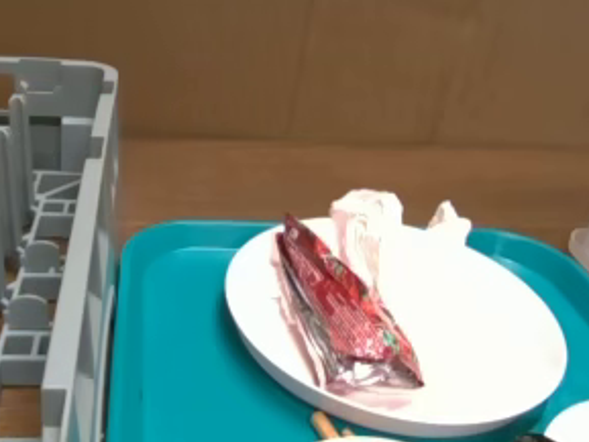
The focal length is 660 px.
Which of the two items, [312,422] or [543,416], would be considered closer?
[312,422]

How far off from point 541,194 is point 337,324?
337 millimetres

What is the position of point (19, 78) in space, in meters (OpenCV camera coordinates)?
(-0.192, -0.100, 0.441)

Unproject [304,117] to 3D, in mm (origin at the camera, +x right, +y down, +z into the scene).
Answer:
(7, -98, 634)

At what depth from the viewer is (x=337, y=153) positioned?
631 millimetres

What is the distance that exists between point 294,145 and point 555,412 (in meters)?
0.35

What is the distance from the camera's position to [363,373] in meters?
0.33

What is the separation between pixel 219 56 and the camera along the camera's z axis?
0.58 metres

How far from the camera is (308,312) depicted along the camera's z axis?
1.185 ft

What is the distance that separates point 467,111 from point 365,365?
1.334ft

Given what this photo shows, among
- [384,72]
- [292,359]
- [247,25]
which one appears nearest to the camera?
[292,359]

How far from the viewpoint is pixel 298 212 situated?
0.52 metres

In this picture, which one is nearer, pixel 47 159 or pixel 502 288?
pixel 502 288

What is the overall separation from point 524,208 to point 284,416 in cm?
33.6

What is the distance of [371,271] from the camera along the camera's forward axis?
0.41m

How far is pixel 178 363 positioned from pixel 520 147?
0.48m

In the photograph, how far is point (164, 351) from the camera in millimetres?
353

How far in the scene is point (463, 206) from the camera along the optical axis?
22.51 inches

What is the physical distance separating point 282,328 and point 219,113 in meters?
0.30

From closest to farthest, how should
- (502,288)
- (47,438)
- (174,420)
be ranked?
(47,438)
(174,420)
(502,288)

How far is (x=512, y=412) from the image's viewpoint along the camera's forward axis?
33.6 cm

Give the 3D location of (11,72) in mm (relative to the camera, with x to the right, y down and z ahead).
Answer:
(-197, -104, 437)

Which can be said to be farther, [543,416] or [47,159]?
[47,159]
